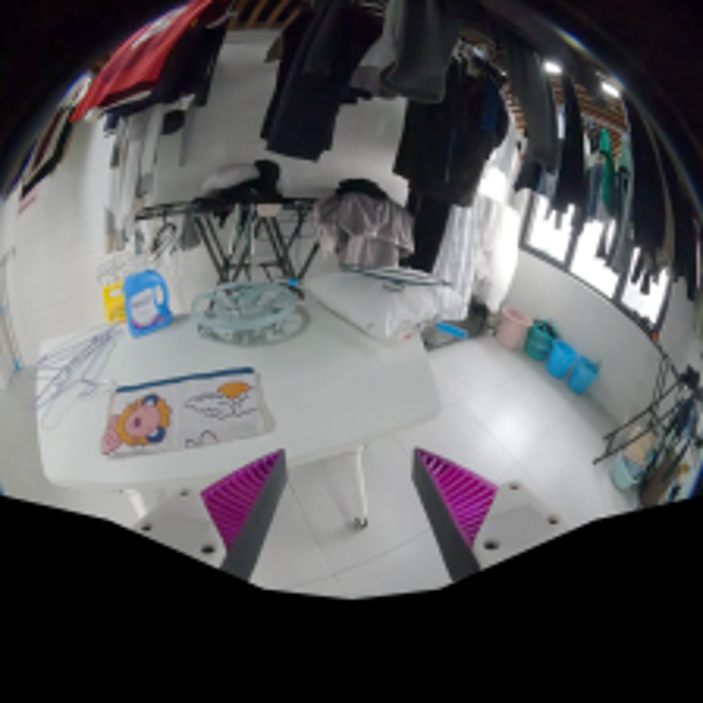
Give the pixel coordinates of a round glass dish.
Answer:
(258, 315)

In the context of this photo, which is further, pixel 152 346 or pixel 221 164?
pixel 221 164

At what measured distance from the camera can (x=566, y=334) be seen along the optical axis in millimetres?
2800

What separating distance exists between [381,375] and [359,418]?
16.2 cm

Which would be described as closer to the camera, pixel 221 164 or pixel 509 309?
pixel 221 164

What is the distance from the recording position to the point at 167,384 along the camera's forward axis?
1.613ft

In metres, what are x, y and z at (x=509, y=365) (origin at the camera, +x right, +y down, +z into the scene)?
(1.661, 0.159, 2.548)

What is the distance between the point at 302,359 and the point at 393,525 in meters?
0.940

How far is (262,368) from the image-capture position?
0.605 meters

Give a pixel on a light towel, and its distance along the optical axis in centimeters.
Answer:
(177, 412), 43.6 centimeters

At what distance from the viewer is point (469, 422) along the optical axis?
1.779m

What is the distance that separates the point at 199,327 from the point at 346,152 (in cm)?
169.4

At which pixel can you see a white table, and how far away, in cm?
(331, 384), 59.9 cm

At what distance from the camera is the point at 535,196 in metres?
2.740

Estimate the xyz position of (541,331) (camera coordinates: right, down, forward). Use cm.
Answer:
(234.8, -24.0, 280.9)

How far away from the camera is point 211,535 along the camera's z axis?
6.8 cm

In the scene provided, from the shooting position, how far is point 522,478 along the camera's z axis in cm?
137.2

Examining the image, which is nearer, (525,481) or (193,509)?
(193,509)

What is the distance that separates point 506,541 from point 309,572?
1165mm

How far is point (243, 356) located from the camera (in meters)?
0.633

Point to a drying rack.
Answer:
[268,227]
